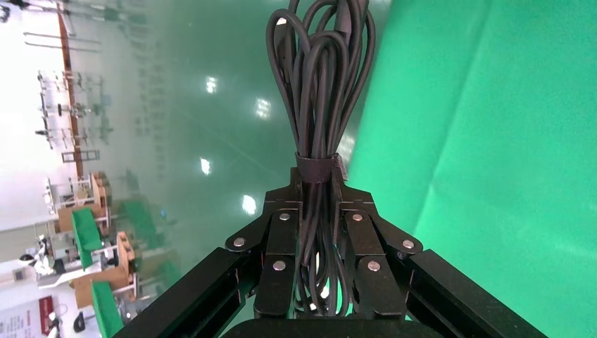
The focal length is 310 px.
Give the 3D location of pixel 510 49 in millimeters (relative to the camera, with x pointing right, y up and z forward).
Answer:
(173, 101, 249)

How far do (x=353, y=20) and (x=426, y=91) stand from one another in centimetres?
20.2

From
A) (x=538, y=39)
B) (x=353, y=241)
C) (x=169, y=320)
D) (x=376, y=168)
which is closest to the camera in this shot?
(x=169, y=320)

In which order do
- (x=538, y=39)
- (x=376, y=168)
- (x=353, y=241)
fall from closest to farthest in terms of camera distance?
(x=353, y=241)
(x=538, y=39)
(x=376, y=168)

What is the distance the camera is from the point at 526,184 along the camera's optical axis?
9.98 inches

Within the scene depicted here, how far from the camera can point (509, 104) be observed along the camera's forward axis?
25.4 centimetres

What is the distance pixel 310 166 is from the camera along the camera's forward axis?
0.149 meters

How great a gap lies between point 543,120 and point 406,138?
0.386 ft

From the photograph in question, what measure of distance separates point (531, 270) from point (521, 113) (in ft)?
0.443

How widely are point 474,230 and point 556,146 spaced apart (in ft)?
0.327

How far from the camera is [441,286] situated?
9.1 cm

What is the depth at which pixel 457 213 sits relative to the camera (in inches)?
11.79

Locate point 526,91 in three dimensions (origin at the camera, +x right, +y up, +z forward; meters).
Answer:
(0.183, 0.065, 0.245)

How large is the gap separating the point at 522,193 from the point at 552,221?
0.097 ft

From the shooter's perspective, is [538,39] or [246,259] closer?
[246,259]

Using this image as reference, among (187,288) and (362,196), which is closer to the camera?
(187,288)

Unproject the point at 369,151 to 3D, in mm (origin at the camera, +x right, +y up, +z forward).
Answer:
(83, 26, 365)

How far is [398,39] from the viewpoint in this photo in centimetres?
31.6

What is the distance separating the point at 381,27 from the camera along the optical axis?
0.327 metres

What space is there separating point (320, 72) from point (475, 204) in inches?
9.03

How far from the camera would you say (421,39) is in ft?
0.980

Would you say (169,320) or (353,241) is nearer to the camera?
(169,320)

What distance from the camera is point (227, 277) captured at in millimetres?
96
